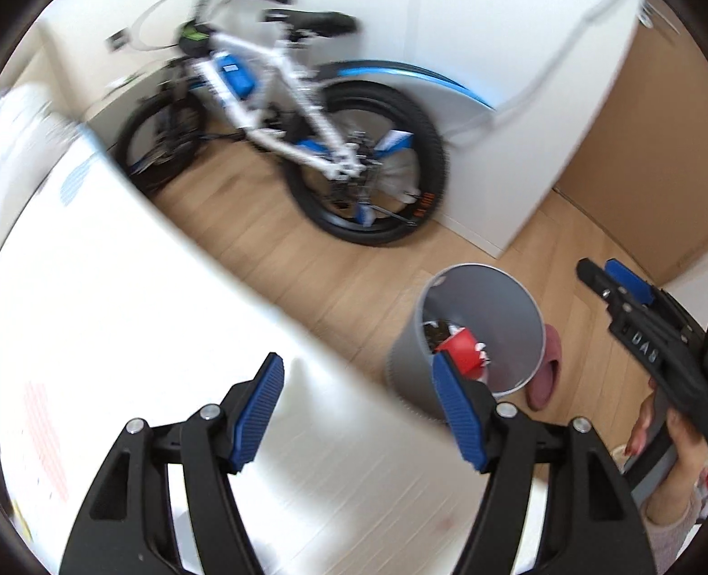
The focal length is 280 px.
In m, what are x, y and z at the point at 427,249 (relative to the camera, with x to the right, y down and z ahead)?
(0.210, -0.109, 0.770)

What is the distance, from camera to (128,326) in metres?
0.15

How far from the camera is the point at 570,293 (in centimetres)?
69.9

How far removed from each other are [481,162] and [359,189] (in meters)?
0.30

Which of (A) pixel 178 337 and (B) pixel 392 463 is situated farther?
(A) pixel 178 337

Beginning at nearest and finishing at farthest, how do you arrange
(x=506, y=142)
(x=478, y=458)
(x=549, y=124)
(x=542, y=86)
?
(x=478, y=458), (x=542, y=86), (x=549, y=124), (x=506, y=142)

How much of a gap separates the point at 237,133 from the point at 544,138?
0.73 metres

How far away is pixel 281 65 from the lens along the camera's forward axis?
0.47 metres

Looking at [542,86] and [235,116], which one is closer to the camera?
[542,86]

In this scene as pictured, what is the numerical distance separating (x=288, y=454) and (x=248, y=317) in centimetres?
7.4

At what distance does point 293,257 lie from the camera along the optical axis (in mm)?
759

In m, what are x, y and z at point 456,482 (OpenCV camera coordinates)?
(0.050, 0.097, 0.106)

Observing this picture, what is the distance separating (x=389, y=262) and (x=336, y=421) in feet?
2.14

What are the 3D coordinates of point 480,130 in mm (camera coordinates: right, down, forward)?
(271, -339, 484)

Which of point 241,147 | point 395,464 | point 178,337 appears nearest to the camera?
point 395,464

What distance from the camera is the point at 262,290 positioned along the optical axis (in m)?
0.72

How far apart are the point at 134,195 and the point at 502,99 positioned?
0.61m

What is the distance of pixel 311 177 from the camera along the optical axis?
2.315ft

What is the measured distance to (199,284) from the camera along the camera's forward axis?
0.15 m

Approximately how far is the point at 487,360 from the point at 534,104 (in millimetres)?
551

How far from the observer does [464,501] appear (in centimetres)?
10.2

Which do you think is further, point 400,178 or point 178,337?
point 400,178

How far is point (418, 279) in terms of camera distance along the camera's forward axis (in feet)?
2.40
